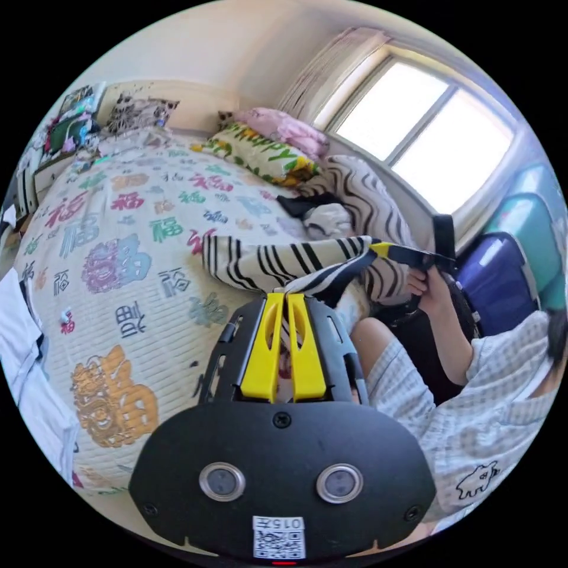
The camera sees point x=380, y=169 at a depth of 42 inches.
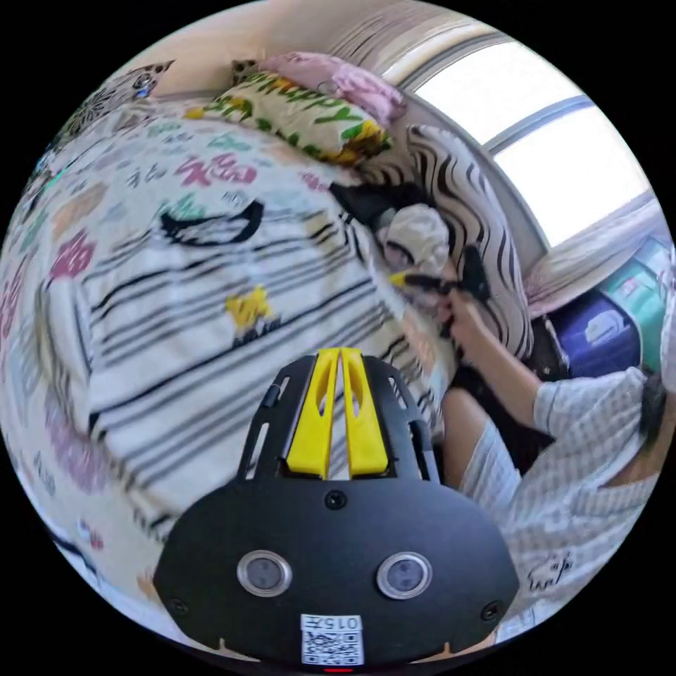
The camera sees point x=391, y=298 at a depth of 21 inches.
